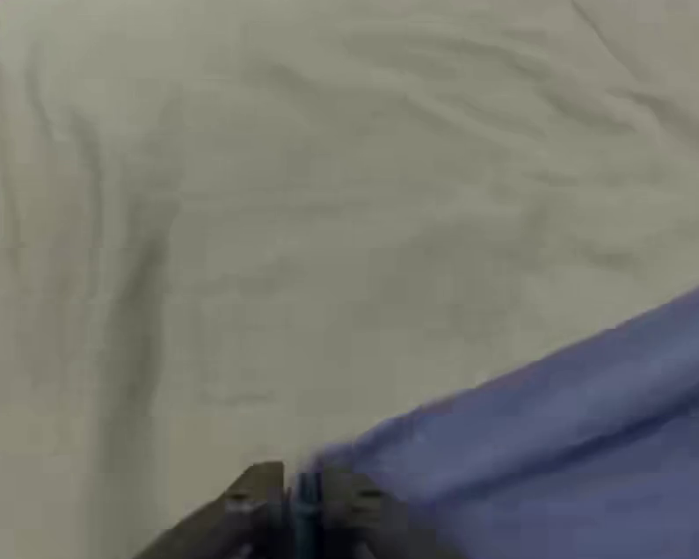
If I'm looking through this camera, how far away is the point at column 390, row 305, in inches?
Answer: 6.3 inches
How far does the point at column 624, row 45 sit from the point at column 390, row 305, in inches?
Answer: 8.7 inches
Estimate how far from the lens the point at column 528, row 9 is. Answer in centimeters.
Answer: 27.6 centimeters
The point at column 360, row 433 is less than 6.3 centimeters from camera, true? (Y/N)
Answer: N
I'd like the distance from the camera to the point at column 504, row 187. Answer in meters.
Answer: 0.185 meters
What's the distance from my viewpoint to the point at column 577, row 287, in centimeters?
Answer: 15.5 centimeters
